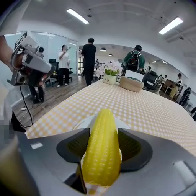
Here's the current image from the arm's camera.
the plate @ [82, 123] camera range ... 6.0 inches
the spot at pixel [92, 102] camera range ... 9.7 inches
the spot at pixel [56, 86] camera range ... 86.1 inches
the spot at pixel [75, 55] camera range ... 125.8 inches
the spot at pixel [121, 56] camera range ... 143.5 inches
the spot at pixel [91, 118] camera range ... 6.7 inches
